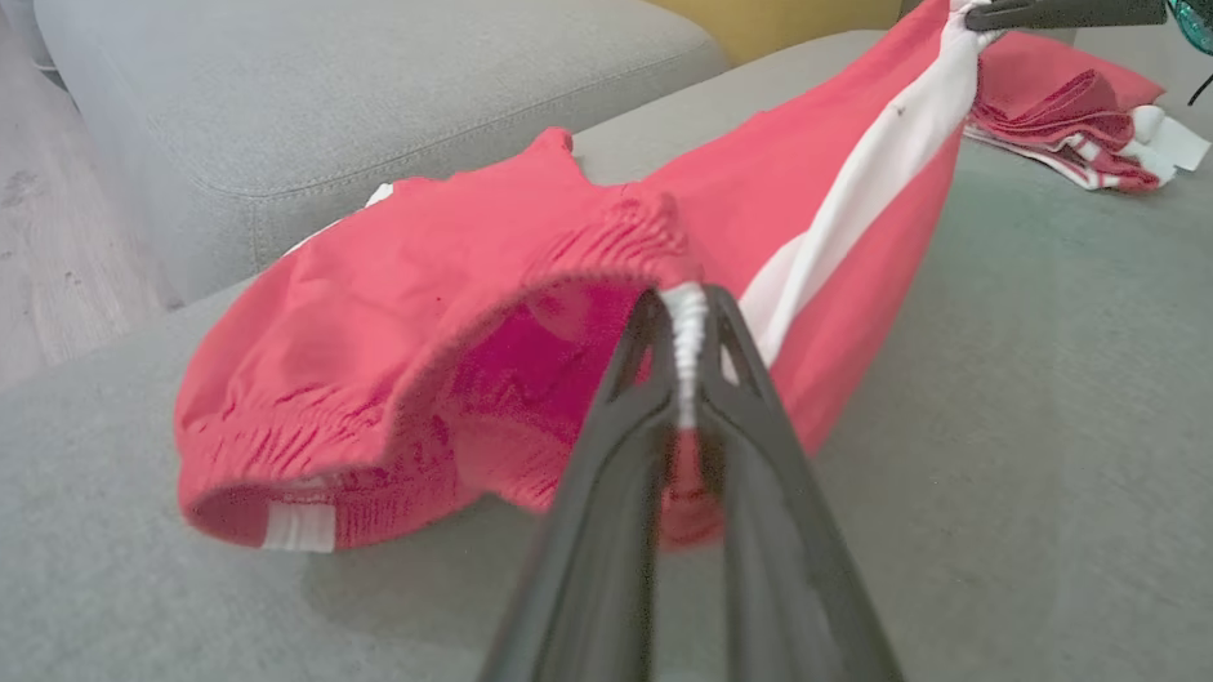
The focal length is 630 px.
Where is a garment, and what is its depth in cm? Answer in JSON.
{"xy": [352, 448], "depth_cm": 13.6}
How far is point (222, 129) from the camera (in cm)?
48.5
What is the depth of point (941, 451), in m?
0.22
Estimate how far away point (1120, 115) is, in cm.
36.9
